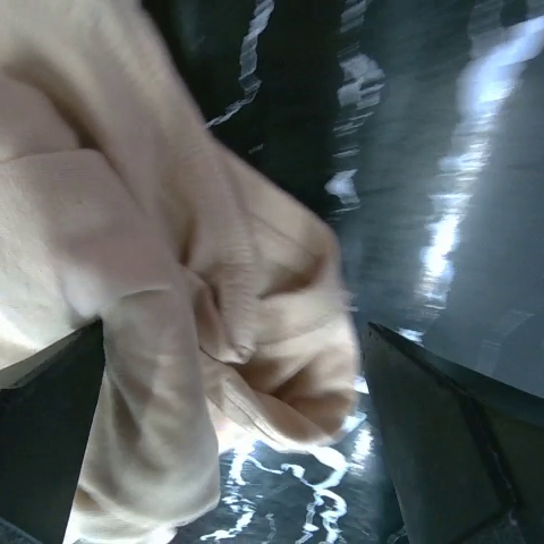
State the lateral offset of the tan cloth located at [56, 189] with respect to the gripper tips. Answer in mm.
47 to the left

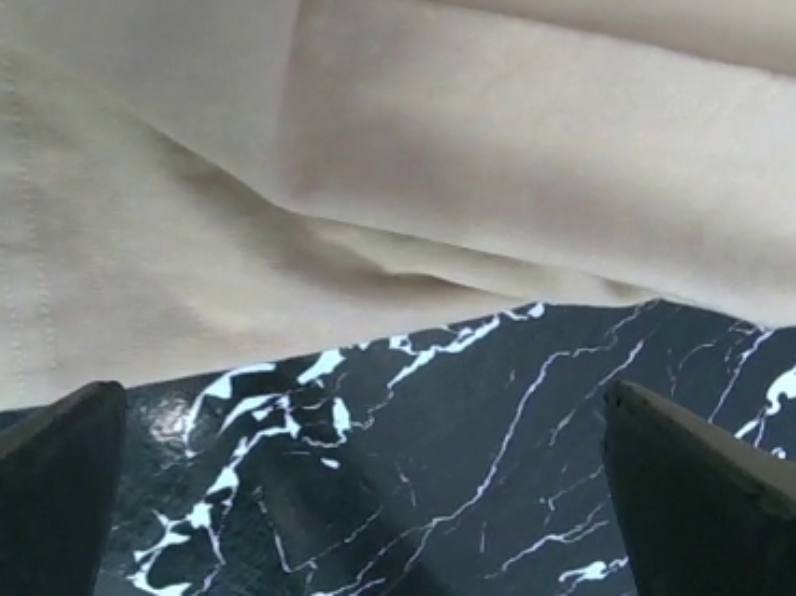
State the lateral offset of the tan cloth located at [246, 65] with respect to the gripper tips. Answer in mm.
20 to the left

